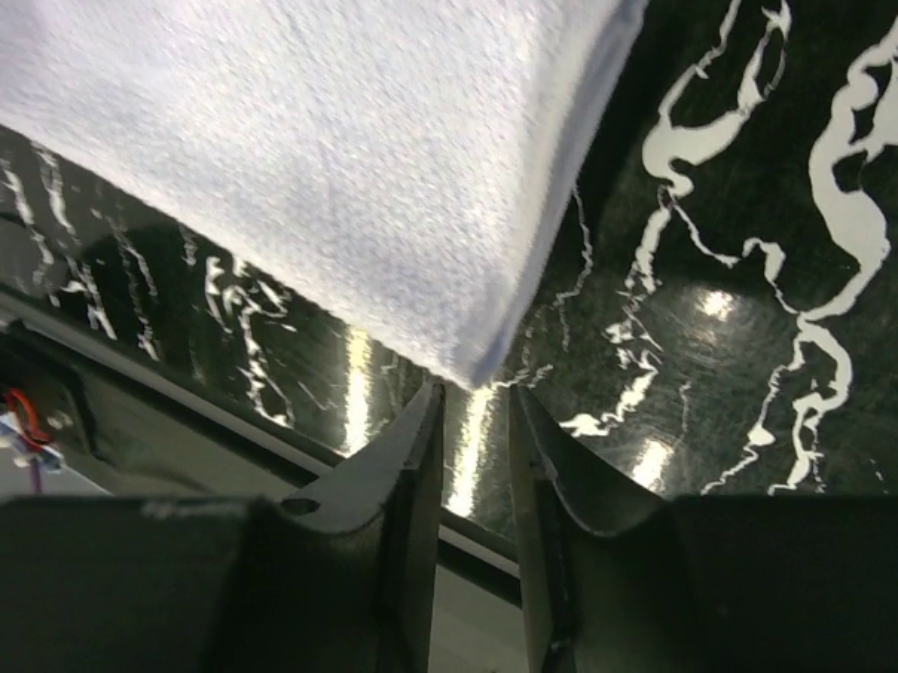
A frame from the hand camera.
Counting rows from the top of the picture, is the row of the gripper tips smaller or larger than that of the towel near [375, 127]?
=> Larger.
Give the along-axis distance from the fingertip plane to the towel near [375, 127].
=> 7.5 cm.
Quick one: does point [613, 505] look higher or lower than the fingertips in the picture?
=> Lower.
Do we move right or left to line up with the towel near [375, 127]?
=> Left.
